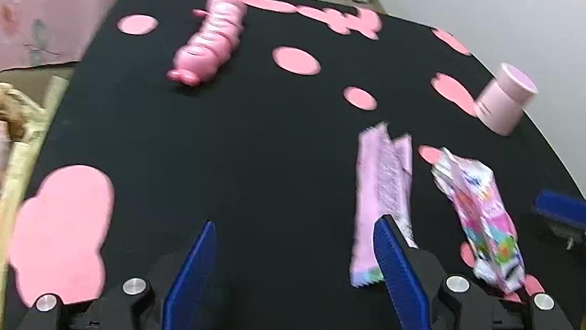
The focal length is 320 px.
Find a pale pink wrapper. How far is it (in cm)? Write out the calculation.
Position in the image: (382, 200)
Edge pixels: (355, 204), (410, 207)
Apparent size = √((410 - 355)² + (207 - 204)²) = 55 px
Real size ≈ 3.2 cm
Depth = focal length × real size / apparent size = 320 × 3.2 / 55 = 18.6 cm
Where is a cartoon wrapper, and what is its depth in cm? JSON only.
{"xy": [485, 218], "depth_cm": 19.0}
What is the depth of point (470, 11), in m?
0.877
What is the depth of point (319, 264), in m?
0.157
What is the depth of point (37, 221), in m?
0.128
